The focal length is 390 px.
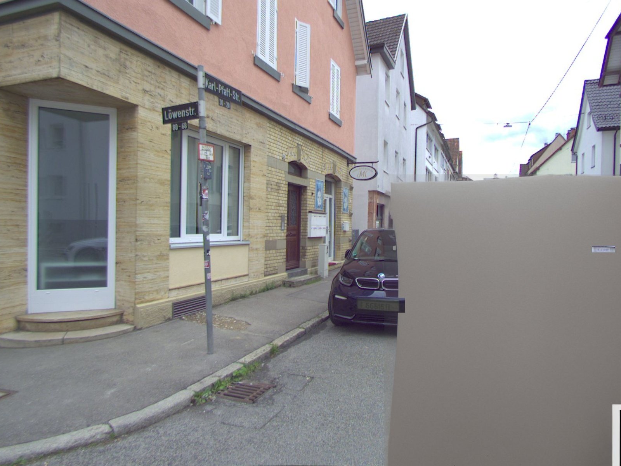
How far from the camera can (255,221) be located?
27.2ft

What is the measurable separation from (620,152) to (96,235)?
98.7 feet

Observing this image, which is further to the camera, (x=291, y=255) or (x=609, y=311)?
(x=291, y=255)

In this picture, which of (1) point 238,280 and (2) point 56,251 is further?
(1) point 238,280

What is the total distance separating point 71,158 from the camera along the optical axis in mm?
5377

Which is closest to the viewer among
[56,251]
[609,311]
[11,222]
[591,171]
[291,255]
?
[11,222]

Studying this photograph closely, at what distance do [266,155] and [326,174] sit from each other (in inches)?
172

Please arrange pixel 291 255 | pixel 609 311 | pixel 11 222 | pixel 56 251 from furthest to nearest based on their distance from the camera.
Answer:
1. pixel 291 255
2. pixel 609 311
3. pixel 56 251
4. pixel 11 222

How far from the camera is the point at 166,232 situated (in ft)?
19.6

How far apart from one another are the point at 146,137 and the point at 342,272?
141 inches

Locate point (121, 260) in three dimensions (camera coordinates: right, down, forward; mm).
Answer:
(-2790, 395, 5584)

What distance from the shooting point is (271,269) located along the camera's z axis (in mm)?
8995

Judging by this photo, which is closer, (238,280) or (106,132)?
(106,132)

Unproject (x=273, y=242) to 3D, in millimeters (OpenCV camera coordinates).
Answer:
(-883, 206, 9034)

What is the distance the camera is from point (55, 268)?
542 cm

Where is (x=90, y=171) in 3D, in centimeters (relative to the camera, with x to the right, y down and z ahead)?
(-320, -86, 549)

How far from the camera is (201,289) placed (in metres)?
6.72

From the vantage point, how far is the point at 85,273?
5534 millimetres

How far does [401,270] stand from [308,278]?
4.59 meters

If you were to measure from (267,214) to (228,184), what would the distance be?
3.98 feet

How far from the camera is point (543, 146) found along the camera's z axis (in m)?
68.1

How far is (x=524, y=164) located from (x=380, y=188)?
76084 mm

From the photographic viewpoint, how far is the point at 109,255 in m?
5.51
